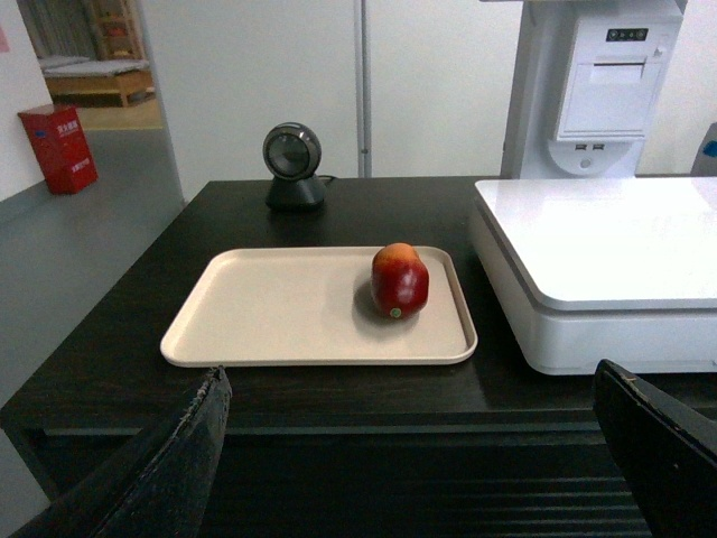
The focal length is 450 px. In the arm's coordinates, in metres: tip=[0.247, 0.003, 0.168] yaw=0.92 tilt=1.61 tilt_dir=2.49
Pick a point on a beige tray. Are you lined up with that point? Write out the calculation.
Beige tray: at (264, 307)
Going straight down, the gripper lands: below the picture
Gap right in the picture ≈ -0.124 m
Gap up in the picture ≈ 0.343 m
Picture right, in the arm's axes = (cos(yaw), sin(yaw)) = (cos(0.92), sin(0.92)) = (0.606, 0.796)
Picture up, in the arm's axes = (-sin(yaw), cos(yaw)) = (-0.796, 0.606)
Move = gap right · picture right + gap up · picture up = -0.124 · (0.606, 0.796) + 0.343 · (-0.796, 0.606) = (-0.348, 0.109) m
New position = tip + move = (0.247, 0.003) + (-0.348, 0.109) = (-0.101, 0.112) m
Distance to move = √((-0.348)² + 0.109²) = 0.365 m
Lined up (within 0.02 m)? 0.365 ≥ 0.02, so no
